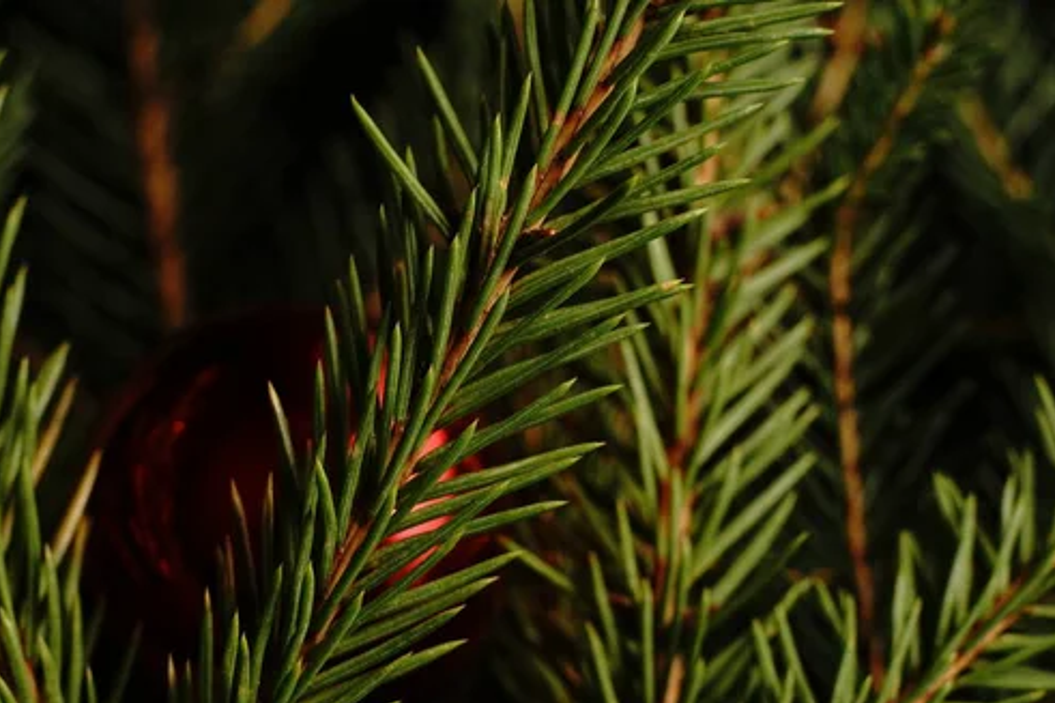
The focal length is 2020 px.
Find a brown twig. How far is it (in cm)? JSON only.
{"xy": [995, 149], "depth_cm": 38.9}
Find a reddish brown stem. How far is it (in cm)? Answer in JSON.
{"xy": [843, 332], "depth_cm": 34.4}
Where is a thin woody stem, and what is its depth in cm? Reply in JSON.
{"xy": [450, 368], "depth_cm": 25.9}
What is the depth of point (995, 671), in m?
0.28
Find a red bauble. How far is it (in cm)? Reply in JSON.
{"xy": [196, 469], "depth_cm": 29.3}
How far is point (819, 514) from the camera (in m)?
0.34
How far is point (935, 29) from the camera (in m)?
0.32
